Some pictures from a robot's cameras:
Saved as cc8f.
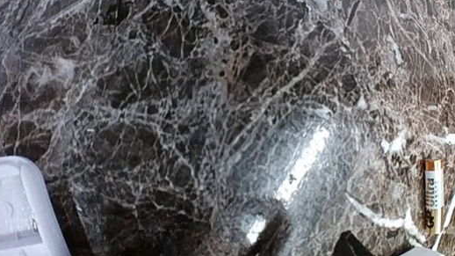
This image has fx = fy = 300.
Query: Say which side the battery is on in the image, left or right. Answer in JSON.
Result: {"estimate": "right"}
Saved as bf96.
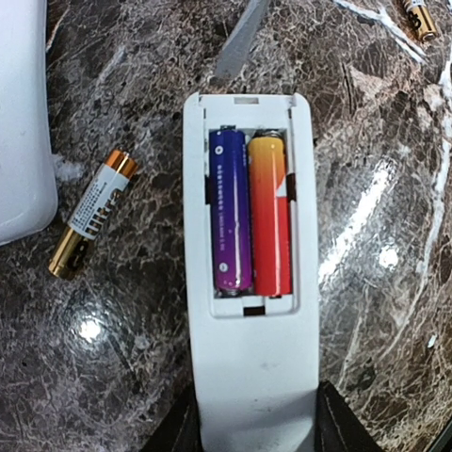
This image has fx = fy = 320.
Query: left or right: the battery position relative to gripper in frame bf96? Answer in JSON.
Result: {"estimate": "left"}
